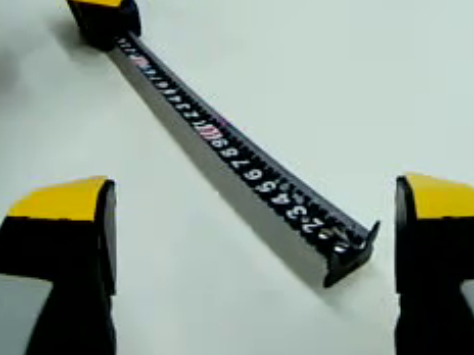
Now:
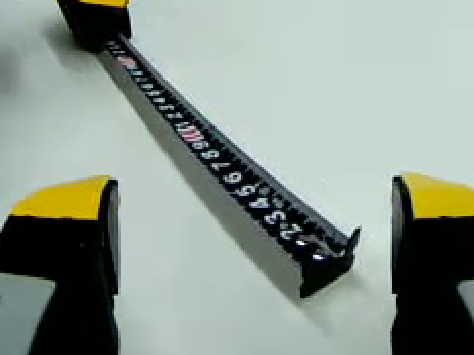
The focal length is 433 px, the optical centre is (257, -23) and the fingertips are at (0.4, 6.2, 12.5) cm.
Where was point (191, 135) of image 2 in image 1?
[209, 133]
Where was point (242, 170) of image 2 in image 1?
[261, 167]
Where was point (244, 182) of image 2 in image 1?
[264, 179]
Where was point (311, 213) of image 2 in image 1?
[331, 208]
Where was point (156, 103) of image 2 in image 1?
[172, 101]
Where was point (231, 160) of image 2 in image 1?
[251, 157]
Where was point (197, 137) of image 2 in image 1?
[215, 135]
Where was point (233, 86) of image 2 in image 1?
[246, 85]
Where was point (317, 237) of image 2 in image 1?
[338, 230]
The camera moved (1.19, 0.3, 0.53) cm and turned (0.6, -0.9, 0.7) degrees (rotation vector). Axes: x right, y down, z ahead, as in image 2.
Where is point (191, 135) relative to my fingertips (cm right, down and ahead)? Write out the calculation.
In image 1: (209, 133)
Lens distortion: noticeable, but triangulation still works here
Without the rotation = (209, 133) rotated by (-0.6, 0.9, -0.7) degrees = (218, 138)
Disparity in x = 218 - 191 = 27 px
Pixels from centre = 218 - 257 = -39 px
Depth = (focal length * move right - pixels from centre * move ahead) / disparity = (433 * 1.19 - (-39) * 0.53) / 27 = (515.27 - (-20.67)) / 27 = 535.94 / 27 = 19.8 cm
Right of the camera ~ -3.2 cm
Down from the camera ~ 7.7 cm
Offset = (right, down, depth) - fingertips = (-3.2, 7.7, 19.8) - (0.4, 6.2, 12.5) = (-3.6, 1.5, 7.3) cm
If I closed now, would that point be between the fingertips? no
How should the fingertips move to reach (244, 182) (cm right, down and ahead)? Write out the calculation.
In image 1: (264, 179)
Lens distortion: too large to triangulate
Estimated depth ~ 16.1 cm
Right of the camera ~ -0.5 cm
Down from the camera ~ 8.3 cm
Offset = (right, down, depth) - fingertips = (-0.5, 8.3, 16.1) - (0.4, 6.2, 12.5) = (-0.9, 2.1, 3.6) cm
If I closed now, would that point be between the fingertips? no
